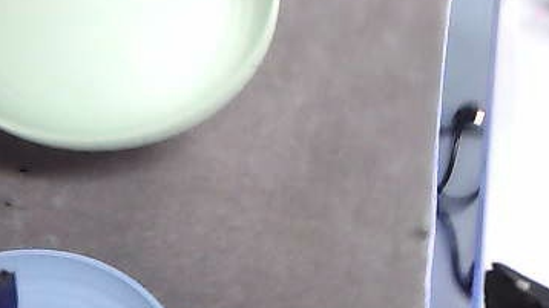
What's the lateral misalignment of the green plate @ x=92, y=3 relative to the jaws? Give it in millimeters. 97 millimeters to the left, more or less.
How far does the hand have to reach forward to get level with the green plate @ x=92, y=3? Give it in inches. The green plate @ x=92, y=3 is 12.3 inches ahead.
